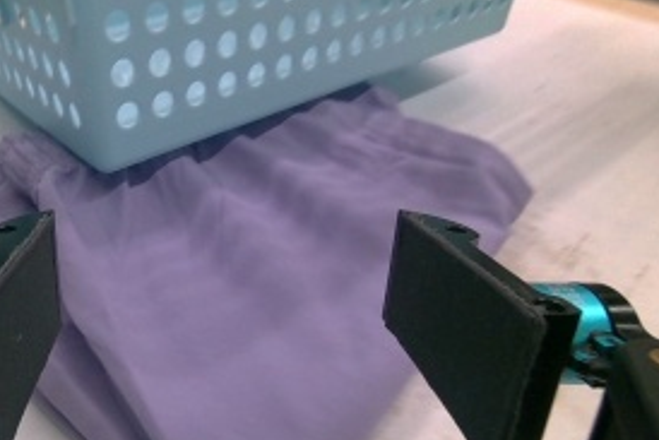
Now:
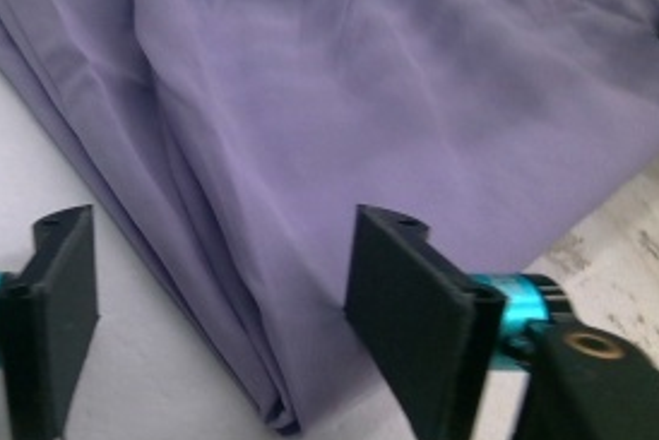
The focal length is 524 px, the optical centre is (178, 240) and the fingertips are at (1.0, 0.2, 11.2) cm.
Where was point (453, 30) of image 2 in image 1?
[306, 208]
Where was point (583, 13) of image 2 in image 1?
[403, 161]
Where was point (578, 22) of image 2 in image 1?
[402, 168]
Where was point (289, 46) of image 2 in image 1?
[180, 261]
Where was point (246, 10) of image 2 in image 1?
[143, 242]
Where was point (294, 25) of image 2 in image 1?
[182, 242]
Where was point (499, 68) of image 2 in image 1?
[350, 229]
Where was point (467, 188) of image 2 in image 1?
[343, 336]
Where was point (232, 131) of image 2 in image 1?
[137, 344]
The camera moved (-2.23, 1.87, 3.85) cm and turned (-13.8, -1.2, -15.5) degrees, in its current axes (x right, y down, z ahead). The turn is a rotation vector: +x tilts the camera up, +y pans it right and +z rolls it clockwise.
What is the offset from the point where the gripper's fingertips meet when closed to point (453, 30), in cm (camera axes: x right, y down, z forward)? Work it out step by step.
Same point in image 1: (306, 208)
Lens distortion: small
Corrected for the turn = (306, 208) rotated by (13.8, 1.2, 15.5) degrees = (344, 117)
Shift in x = 344 - 453 = -109 px
Pixels from centre = 344 - 178 = 166 px
Depth = (focal length * move right - pixels from centre * move ahead) / shift = (524 * (-2.23) - 166 * 3.85) / (-109) = (-1168.52 - 639.1) / (-109) = -1807.62 / (-109) = 16.6 cm
Right of the camera ~ 8.8 cm
Down from the camera ~ -6.8 cm
Offset = (right, down, depth) - fingertips = (8.8, -6.8, 16.6) - (1.0, 0.2, 11.2) = (7.8, -7.0, 5.4) cm
Between the fingers? no
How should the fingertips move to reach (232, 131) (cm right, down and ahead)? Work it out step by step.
Same point in image 1: (137, 344)
Lens distortion: small
Corrected for the turn = (137, 344) rotated by (13.8, 1.2, 15.5) degrees = (140, 205)
Shift in x = 140 - 232 = -92 px
Pixels from centre = 140 - 178 = -38 px
Depth = (focal length * move right - pixels from centre * move ahead) / shift = (524 * (-2.23) - (-38) * 3.85) / (-92) = (-1168.52 - (-146.3)) / (-92) = -1022.22 / (-92) = 11.1 cm
Right of the camera = (x - centre x) * depth / focal length = (232 - 178) * 11.1 / 524 = 1.1 cm
Down from the camera = (y - centre y) * depth / focal length = (131 - 240) * 11.1 / 524 = -2.3 cm
Offset = (right, down, depth) - fingertips = (1.1, -2.3, 11.1) - (1.0, 0.2, 11.2) = (0.1, -2.5, -0.1) cm
Between the fingers? no
